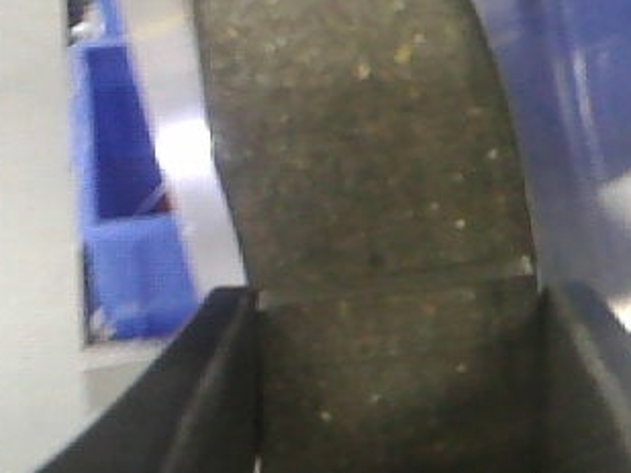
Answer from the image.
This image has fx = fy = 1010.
Camera-wise, the point at (536,125) or the point at (538,396), which is closer?

point at (538,396)

camera to the point at (456,111) longer than camera to the point at (78,74)?

No.

Distance, the point at (550,92) to the point at (456,111) (cm)? A rough figure will do. Leave out the unit.

45

Report the depth value at the point at (519,21). Measure in cm. A rough figure will do. Leave out the unit.

60

distance from camera to the point at (550,92) (cm)? A rough figure will do. Leave out the unit.

54

The point at (519,21) and the point at (536,125): distance (cm)? A rough figure will do. Leave out the unit.

12

